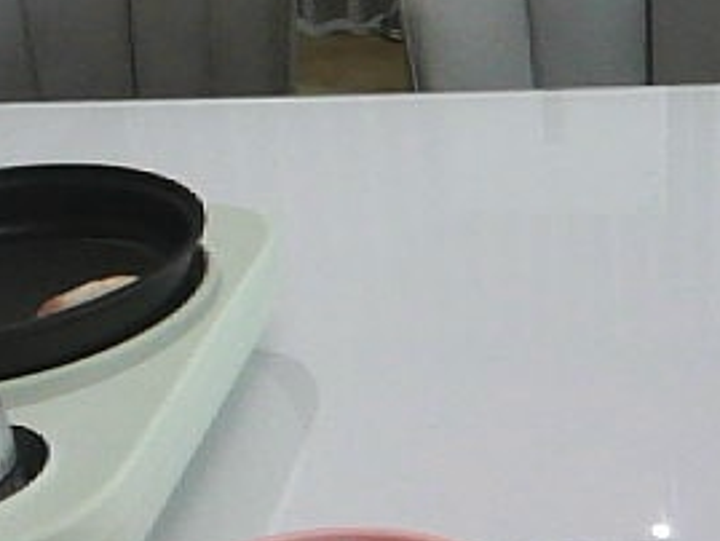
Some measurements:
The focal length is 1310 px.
Q: Checking: how far is the spot at pixel x=649, y=234 from my camera right now?
A: 0.665 meters
Q: How much depth separates the spot at pixel x=33, y=188 from the spot at pixel x=236, y=178?
A: 0.212 meters
Q: I need the actual distance from the spot at pixel x=236, y=178 to the spot at pixel x=33, y=188, not the on-screen one.
A: 0.223 meters
Q: Depth difference? the spot at pixel x=683, y=328 vs. the spot at pixel x=49, y=496.
A: 0.184 meters
